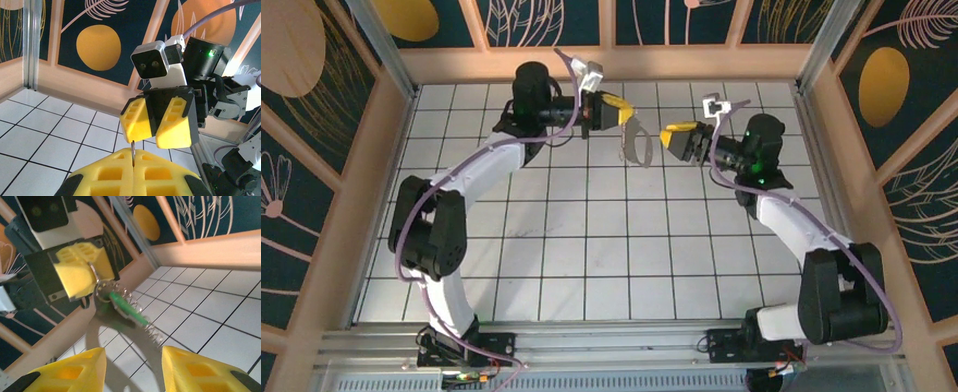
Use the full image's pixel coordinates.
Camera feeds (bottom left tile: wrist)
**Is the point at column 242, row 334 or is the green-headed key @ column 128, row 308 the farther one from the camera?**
point at column 242, row 334

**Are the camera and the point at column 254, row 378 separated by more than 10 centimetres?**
yes

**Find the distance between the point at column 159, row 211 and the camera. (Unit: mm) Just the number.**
630

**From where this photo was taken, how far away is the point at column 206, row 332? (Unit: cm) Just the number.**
40.0

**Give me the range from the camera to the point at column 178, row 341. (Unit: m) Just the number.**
0.428

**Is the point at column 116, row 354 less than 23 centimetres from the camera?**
no

